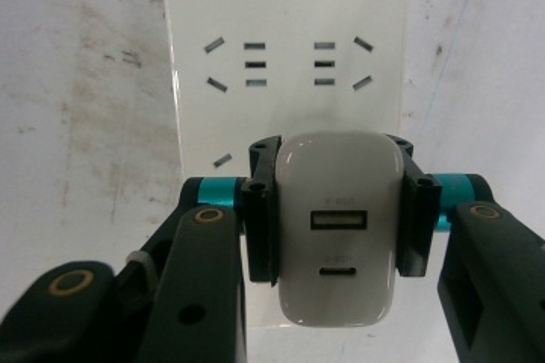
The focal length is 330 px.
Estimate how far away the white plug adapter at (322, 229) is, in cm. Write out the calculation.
Real size ≈ 3.2 cm
Edges: (280, 229), (397, 229)
Size in pixels = 397 - 280 = 117 px
Distance = focal length × real size / size in pixels = 330 × 3.2 / 117 = 9.0 cm
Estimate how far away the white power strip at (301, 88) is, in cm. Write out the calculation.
Real size ≈ 8.5 cm
Edges: (174, 88), (401, 88)
Size in pixels = 401 - 174 = 227 px
Distance = focal length × real size / size in pixels = 330 × 8.5 / 227 = 12.4 cm
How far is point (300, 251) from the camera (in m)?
0.09
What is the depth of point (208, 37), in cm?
11.6
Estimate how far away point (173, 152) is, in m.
0.15
